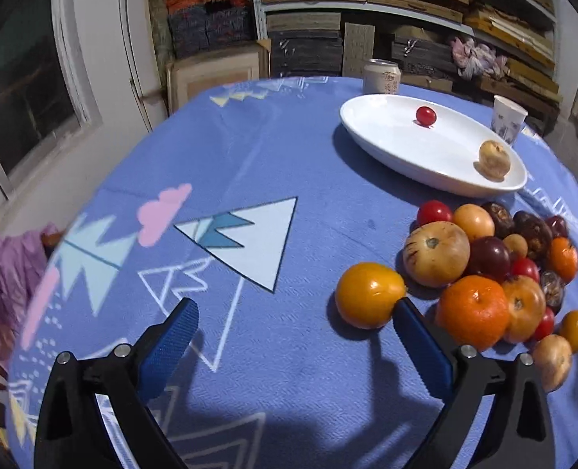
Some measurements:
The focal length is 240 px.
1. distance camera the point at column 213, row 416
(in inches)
4.0 inches.
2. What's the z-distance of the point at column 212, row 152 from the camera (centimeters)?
28.3 centimeters.
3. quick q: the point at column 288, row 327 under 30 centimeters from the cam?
Yes.
